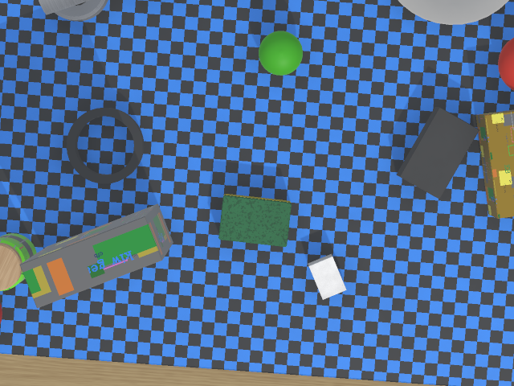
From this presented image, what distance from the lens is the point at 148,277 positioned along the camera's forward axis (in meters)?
1.795

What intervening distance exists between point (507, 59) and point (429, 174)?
0.176 m

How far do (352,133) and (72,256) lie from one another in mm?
421

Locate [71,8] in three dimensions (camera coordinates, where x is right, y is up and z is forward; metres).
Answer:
(-0.235, 0.234, 1.739)

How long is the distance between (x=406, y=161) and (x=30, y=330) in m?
0.539

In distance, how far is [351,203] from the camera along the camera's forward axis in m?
1.789

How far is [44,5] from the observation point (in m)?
1.633

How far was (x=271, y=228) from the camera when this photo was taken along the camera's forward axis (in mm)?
1753

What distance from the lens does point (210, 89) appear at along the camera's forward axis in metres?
1.780

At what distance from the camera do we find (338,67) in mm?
1778

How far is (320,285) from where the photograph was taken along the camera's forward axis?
176.5cm

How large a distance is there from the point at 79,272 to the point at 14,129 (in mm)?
286

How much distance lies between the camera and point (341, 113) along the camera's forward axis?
5.846 ft

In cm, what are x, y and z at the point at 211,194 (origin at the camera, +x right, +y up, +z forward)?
(-5.9, -0.2, 178.9)
